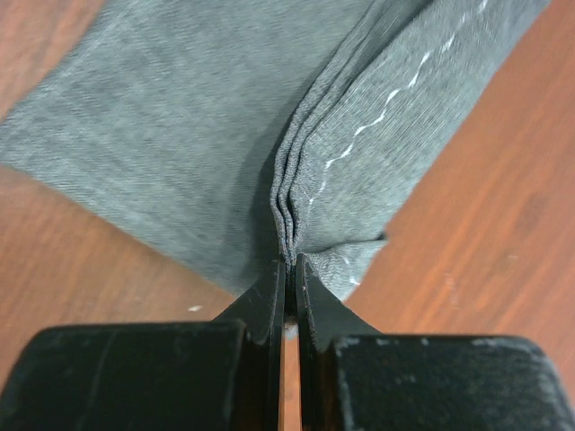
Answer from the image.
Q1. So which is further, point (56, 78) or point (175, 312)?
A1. point (175, 312)

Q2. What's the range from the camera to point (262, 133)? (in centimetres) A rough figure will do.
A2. 17 cm

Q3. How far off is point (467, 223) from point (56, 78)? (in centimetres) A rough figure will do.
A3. 26 cm

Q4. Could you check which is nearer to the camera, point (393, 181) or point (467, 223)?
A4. point (393, 181)

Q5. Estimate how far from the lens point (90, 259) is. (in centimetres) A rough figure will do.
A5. 16 cm

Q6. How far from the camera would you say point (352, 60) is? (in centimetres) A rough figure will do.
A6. 18 cm

